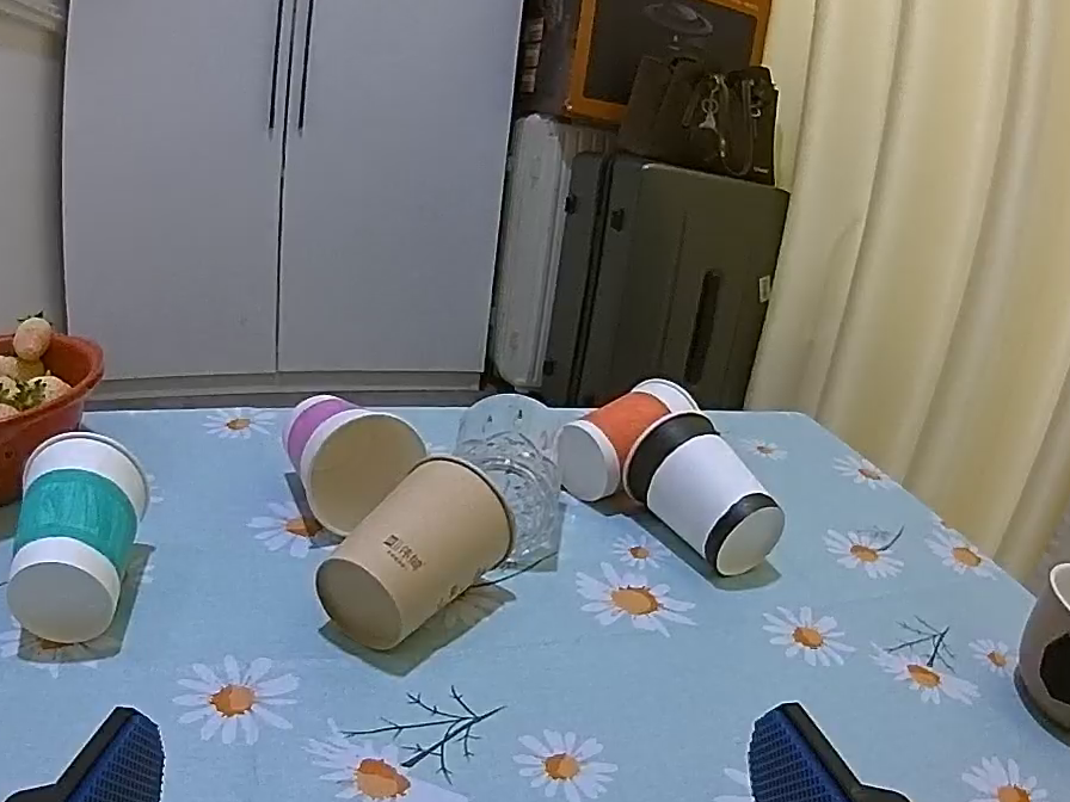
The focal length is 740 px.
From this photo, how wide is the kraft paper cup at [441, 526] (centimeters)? 5.6
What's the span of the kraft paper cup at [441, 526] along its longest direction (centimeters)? 10.3
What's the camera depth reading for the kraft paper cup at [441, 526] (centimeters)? 34.9
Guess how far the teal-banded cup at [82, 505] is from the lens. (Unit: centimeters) 32.2
